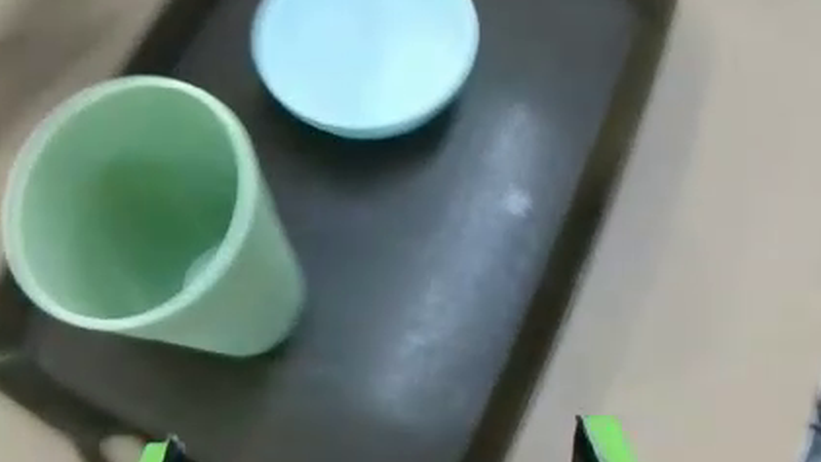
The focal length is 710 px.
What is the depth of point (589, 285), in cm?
35.7
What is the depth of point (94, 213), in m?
0.275
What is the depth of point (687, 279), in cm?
35.1
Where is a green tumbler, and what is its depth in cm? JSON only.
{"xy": [143, 231], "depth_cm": 31.7}
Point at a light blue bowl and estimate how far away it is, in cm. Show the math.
Position in the image: (365, 30)
Edge pixels: (252, 39), (476, 39)
Apparent size = 476 - 252 = 224 px
True size ~ 11.6 cm
Depth = focal length * true size / apparent size = 710 * 11.6 / 224 = 36.8 cm
